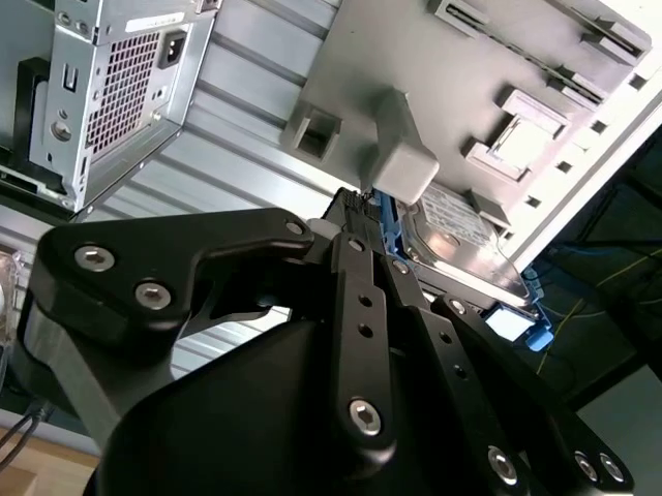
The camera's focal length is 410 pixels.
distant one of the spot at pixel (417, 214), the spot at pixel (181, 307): spot at pixel (417, 214)
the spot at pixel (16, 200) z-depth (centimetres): 21
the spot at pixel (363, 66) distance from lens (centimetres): 32
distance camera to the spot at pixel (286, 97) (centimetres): 34
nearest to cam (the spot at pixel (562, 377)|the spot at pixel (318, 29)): spot at pixel (318, 29)
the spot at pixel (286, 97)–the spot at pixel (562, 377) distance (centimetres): 174
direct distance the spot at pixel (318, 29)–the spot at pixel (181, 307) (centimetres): 30
